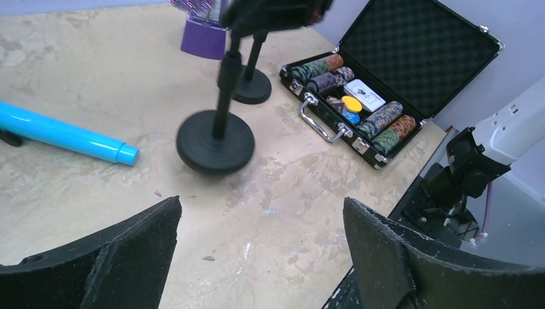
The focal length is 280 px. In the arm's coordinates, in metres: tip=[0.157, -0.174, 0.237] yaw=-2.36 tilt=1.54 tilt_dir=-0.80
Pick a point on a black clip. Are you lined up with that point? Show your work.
Black clip: pixel (14, 141)
Where the gripper would land if lowered straight down: (209, 301)
Gap right in the picture ≈ -0.272 m
Gap up in the picture ≈ 0.164 m
Picture right, in the arm's axes = (cos(yaw), sin(yaw)) = (cos(-2.36), sin(-2.36)) = (-0.710, -0.704)
Picture up, in the arm's axes = (-sin(yaw), cos(yaw)) = (0.704, -0.710)
Move = gap right × picture right + gap up × picture up = -0.272 × (-0.710, -0.704) + 0.164 × (0.704, -0.710) = (0.309, 0.075) m
New position = tip + move = (0.157, -0.174) + (0.309, 0.075) = (0.466, -0.099) m
Length of the move = √(0.309² + 0.075²) = 0.318 m
Lined up (within 0.02 m)? 0.318 ≥ 0.02, so no
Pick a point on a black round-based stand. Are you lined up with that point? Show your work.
Black round-based stand: pixel (214, 138)
Where the gripper would land if lowered straight down: (209, 301)
Gap right in the picture ≈ -0.029 m
Gap up in the picture ≈ 0.177 m
Picture right, in the arm's axes = (cos(yaw), sin(yaw)) = (cos(-2.36), sin(-2.36)) = (-0.710, -0.704)
Picture up, in the arm's axes = (-sin(yaw), cos(yaw)) = (0.704, -0.710)
Move = gap right × picture right + gap up × picture up = -0.029 × (-0.710, -0.704) + 0.177 × (0.704, -0.710) = (0.145, -0.105) m
New position = tip + move = (0.157, -0.174) + (0.145, -0.105) = (0.302, -0.279) m
Length of the move = √(0.145² + (-0.105)²) = 0.179 m
Lined up (within 0.02 m)? 0.179 ≥ 0.02, so no
